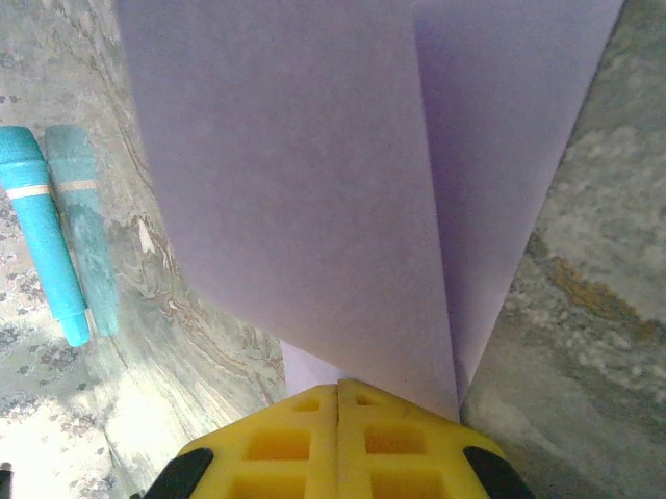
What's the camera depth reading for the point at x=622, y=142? Measured from the camera, the point at x=622, y=142 is 4.4 cm away.
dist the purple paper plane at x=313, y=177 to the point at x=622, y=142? The distance from the purple paper plane at x=313, y=177 to the point at x=622, y=142 is 5.5 cm.
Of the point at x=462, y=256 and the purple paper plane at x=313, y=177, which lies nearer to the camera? Looking at the point at x=462, y=256 and the purple paper plane at x=313, y=177, what sits nearer the lens is the point at x=462, y=256.
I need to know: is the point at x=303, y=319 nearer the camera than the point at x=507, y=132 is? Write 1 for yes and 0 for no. 0
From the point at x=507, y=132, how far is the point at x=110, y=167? The distance of the point at x=507, y=132 from the point at x=110, y=167 is about 22.4 cm.
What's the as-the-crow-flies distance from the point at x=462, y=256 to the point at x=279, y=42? From the point at x=462, y=256 to the point at x=279, y=42 it is 5.9 cm.
